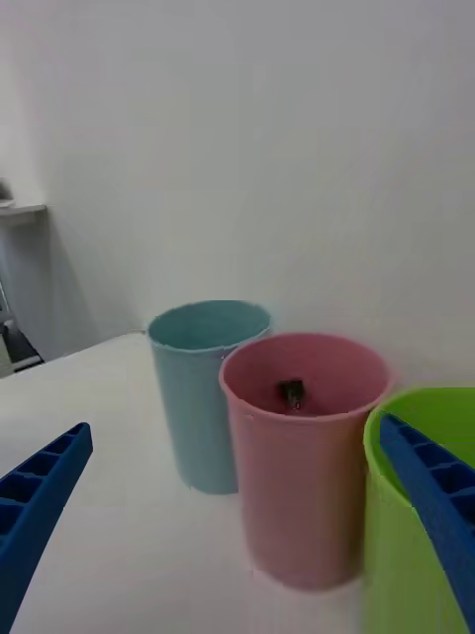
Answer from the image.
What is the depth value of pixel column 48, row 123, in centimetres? 114.2cm
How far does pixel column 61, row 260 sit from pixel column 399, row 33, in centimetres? 128.3cm
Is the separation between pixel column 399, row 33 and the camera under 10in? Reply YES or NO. NO
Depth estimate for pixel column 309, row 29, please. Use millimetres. 457mm
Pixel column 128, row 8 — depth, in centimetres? 70.9cm
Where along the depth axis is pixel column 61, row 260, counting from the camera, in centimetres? 140.0cm
